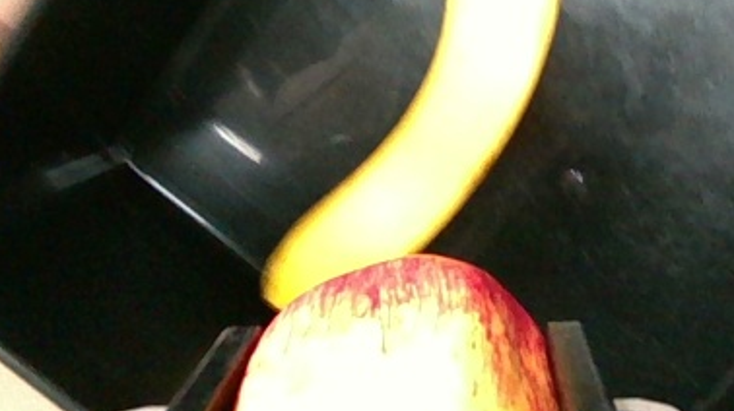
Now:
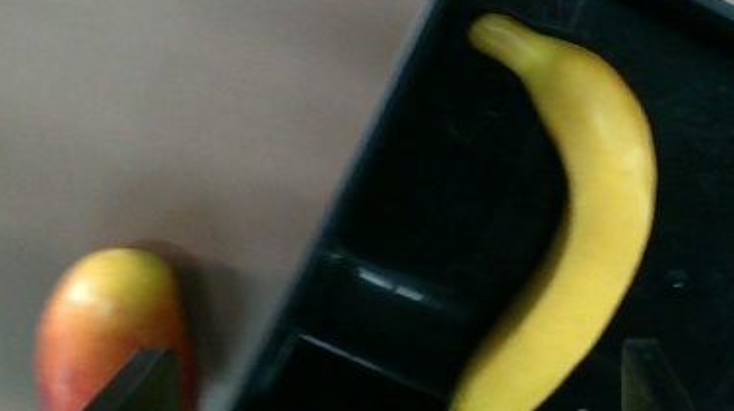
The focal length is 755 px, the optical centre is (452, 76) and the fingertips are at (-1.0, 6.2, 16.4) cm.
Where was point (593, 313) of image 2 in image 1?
[446, 173]
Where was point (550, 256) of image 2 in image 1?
[412, 103]
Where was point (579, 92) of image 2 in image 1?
out of view
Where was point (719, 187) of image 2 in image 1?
[645, 75]
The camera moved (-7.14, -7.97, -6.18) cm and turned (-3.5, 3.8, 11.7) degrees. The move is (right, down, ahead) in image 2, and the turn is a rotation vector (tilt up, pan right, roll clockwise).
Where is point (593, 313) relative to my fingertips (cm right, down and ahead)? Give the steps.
Same point in image 1: (446, 173)
Lens distortion: small
With the camera's turn undone = (446, 173) rotated by (3.5, -3.8, -11.7) degrees = (411, 131)
Parallax in x = 411 − 593 = -182 px
Pixels from centre = 411 − 452 = -41 px
Depth = (focal length × move right − pixels from centre × move ahead) ÷ parallax = (755 × (-7.14) − (-41) × (-6.18)) ÷ (-182) = (-5390.7 − 253.38) ÷ (-182) = -5644.08 ÷ (-182) = 31.0 cm
Right of the camera = (x − centre x) × depth ÷ focal length = (593 − 452) × 31.0 ÷ 755 = 5.8 cm
Down from the camera = (y − centre y) × depth ÷ focal length = (313 − 76) × 31.0 ÷ 755 = 9.7 cm
Offset = (right, down, depth) − fingertips = (5.8, 9.7, 31.0) − (-1.0, 6.2, 16.4) = (6.8, 3.5, 14.6) cm
Would the fingertips close on that exact spot? no
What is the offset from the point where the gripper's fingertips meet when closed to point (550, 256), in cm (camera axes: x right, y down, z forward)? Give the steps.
Same point in image 1: (412, 103)
Lens distortion: small
With the camera's turn undone = (412, 103) rotated by (3.5, -3.8, -11.7) degrees = (364, 70)
Parallax in x = 364 − 550 = -186 px
Pixels from centre = 364 − 452 = -88 px
Depth = (focal length × move right − pixels from centre × move ahead) ÷ parallax = (755 × (-7.14) − (-88) × (-6.18)) ÷ (-186) = (-5390.7 − 543.84) ÷ (-186) = -5934.54 ÷ (-186) = 31.9 cm
Right of the camera = (x − centre x) × depth ÷ focal length = (550 − 452) × 31.9 ÷ 755 = 4.1 cm
Down from the camera = (y − centre y) × depth ÷ focal length = (256 − 76) × 31.9 ÷ 755 = 7.6 cm
Offset = (right, down, depth) − fingertips = (4.1, 7.6, 31.9) − (-1.0, 6.2, 16.4) = (5.1, 1.4, 15.5) cm
Would the fingertips close on that exact spot? no
